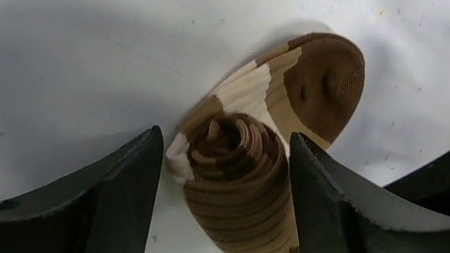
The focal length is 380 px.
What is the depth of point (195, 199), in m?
0.149
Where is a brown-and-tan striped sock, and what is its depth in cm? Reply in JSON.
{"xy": [228, 151], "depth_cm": 14.6}
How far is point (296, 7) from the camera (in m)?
0.187
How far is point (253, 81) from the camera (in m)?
0.167
